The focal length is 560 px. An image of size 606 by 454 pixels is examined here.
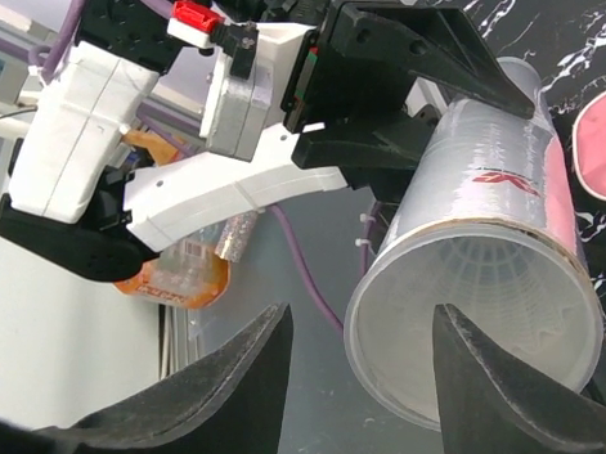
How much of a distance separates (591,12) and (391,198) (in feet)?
0.79

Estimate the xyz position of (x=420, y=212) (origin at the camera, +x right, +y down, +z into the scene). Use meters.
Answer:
(0.036, -0.004, 0.169)

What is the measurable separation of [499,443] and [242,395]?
41mm

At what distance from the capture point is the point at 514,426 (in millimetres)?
67

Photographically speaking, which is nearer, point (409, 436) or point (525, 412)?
point (525, 412)

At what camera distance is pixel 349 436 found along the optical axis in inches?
21.38

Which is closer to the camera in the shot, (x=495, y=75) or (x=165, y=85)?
(x=495, y=75)

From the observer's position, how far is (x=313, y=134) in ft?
1.06

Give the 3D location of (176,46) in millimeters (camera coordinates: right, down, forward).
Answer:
(-77, -112, 361)

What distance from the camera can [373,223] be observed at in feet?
2.00

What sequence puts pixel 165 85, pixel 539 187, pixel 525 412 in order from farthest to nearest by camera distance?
1. pixel 165 85
2. pixel 539 187
3. pixel 525 412

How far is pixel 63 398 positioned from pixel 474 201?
8.014 ft

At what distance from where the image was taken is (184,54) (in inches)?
28.73

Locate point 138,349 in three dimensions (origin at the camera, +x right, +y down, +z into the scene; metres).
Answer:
(-0.740, 0.558, 2.614)

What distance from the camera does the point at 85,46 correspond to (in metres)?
0.36

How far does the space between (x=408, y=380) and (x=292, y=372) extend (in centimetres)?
50.8

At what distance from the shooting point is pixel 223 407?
3.18 inches

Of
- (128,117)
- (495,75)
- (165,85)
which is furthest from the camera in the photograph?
(165,85)

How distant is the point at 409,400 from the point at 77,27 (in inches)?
12.18

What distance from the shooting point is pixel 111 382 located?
2.44 meters

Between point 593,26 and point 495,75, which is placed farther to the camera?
point 593,26

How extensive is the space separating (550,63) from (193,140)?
485 mm

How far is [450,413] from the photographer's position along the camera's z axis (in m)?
0.11
